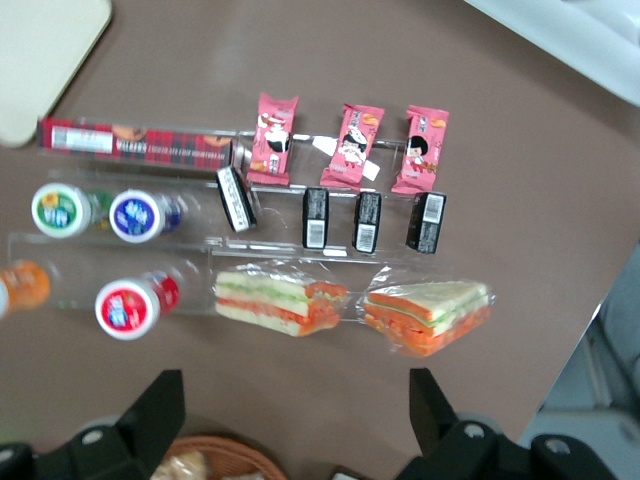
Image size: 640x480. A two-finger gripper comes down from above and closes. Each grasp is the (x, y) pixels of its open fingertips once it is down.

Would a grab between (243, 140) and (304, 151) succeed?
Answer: Yes

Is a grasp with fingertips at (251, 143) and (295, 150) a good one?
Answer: Yes

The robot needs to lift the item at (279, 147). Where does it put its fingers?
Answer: [[249, 138], [298, 145]]

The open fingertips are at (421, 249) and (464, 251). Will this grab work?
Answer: No

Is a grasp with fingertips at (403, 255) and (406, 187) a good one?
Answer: No

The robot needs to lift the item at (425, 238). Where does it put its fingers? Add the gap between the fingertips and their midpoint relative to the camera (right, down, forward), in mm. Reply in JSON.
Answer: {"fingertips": [[402, 220], [443, 224]], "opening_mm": 54, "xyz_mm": [126, -23, 493]}

